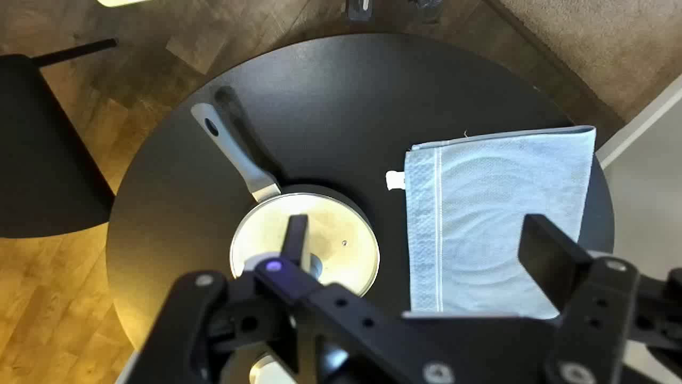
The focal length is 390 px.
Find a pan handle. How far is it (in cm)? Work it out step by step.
Location: (261, 184)
Edges: (200, 103), (270, 197)
Apparent size = sqrt((270 - 200)^2 + (197 - 103)^2) = 117 px
Actual size: about 19.1 cm
Depth = focal length * actual size / apparent size = 390 * 19.1 / 117 = 63.7 cm
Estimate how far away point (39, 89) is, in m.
0.93
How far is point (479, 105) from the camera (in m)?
0.66
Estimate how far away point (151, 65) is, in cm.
141.4
